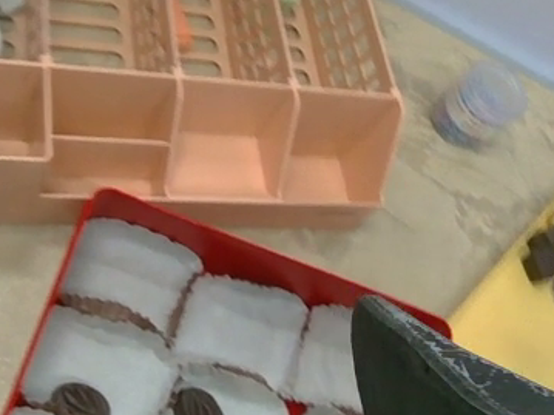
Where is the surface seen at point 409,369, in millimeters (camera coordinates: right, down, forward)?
(21, 26, 111)

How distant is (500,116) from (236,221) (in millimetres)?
256

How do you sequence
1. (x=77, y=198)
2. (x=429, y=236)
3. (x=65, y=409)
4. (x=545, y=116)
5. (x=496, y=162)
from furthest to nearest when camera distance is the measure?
(x=545, y=116) > (x=496, y=162) > (x=429, y=236) > (x=77, y=198) > (x=65, y=409)

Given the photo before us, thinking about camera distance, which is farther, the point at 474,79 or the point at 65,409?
the point at 474,79

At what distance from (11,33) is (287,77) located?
20.3 cm

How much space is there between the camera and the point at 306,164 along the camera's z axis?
523 millimetres

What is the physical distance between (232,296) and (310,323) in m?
0.06

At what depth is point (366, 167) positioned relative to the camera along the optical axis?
0.51 metres

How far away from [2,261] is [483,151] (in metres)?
0.43

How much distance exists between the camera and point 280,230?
49.0 cm

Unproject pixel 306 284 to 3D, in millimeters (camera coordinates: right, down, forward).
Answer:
(18, 50, 437)

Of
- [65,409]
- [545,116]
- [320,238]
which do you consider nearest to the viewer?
[65,409]

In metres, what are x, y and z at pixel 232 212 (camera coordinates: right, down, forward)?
(-0.031, 0.003, 0.448)

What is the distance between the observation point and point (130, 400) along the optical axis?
0.38 m

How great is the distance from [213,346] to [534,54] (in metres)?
0.49

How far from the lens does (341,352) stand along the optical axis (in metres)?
0.45

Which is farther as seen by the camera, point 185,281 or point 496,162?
point 496,162

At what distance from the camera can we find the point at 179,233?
41.0 cm

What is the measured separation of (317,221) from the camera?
49.1 centimetres

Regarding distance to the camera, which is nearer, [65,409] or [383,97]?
[65,409]

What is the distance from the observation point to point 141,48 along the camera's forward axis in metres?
0.48

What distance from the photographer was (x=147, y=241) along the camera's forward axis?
41.7cm

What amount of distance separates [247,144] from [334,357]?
0.16 meters
